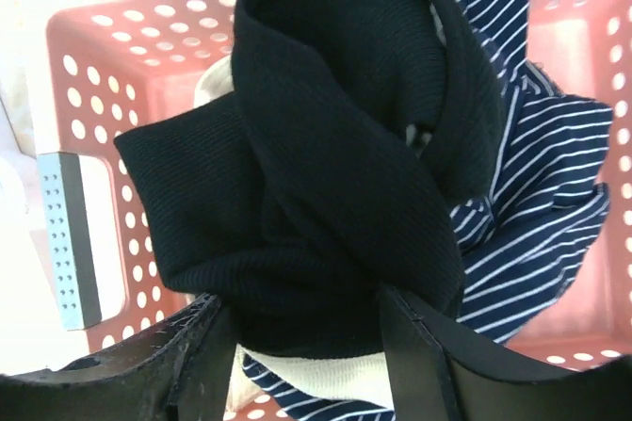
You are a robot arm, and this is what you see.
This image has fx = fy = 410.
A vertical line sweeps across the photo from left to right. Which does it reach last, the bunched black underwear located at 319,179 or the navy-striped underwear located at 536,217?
the navy-striped underwear

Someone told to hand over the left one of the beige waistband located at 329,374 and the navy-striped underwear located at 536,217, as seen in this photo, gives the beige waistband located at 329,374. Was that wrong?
no

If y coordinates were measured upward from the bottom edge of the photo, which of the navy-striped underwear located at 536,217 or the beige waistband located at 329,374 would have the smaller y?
the beige waistband

